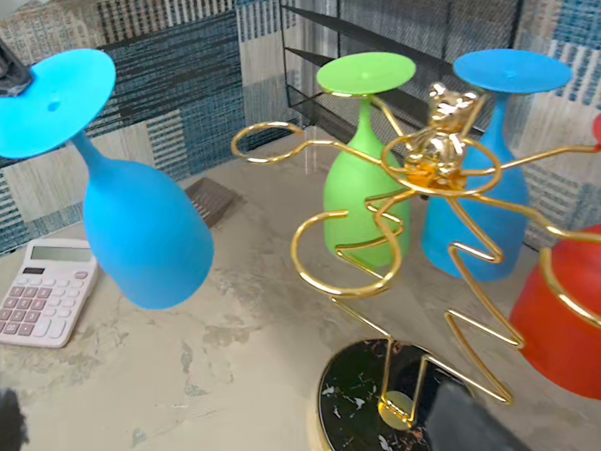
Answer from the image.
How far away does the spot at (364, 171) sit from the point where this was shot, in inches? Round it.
around 15in
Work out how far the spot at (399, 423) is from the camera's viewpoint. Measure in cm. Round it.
around 45cm
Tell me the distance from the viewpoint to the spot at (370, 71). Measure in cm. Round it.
around 34cm
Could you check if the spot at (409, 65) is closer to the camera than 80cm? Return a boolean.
true
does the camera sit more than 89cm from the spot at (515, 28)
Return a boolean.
false
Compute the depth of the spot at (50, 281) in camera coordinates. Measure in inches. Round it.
around 22in
